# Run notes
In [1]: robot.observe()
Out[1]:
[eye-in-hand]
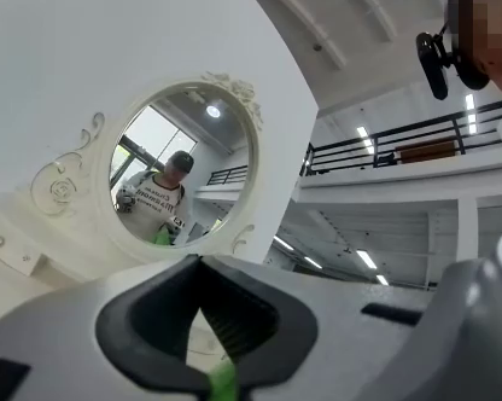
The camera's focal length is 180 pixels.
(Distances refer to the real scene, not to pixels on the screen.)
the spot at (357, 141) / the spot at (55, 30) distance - 4111 millimeters
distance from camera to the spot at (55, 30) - 175 millimeters
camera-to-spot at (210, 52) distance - 532 millimeters
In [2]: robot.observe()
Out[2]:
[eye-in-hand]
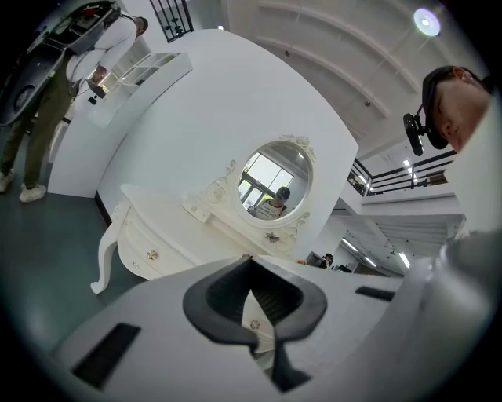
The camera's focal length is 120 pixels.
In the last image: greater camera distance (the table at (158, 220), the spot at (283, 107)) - the spot at (283, 107)
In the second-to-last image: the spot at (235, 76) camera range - 603 millimeters
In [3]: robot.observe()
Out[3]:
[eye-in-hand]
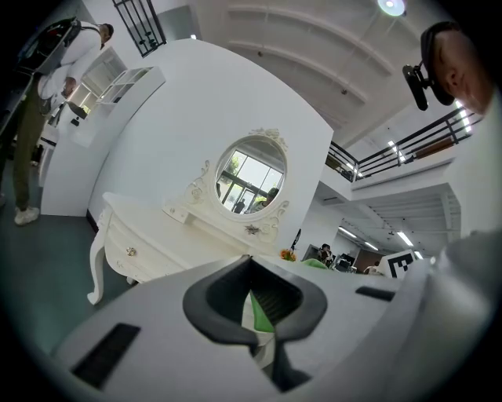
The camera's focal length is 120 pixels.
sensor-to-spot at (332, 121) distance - 3917 millimeters
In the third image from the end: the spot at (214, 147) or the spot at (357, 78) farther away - the spot at (357, 78)
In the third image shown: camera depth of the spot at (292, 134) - 825 millimeters
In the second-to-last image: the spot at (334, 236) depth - 3413 millimeters
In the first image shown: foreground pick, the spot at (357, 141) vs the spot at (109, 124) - the spot at (109, 124)
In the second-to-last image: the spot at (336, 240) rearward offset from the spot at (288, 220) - 2688 millimeters
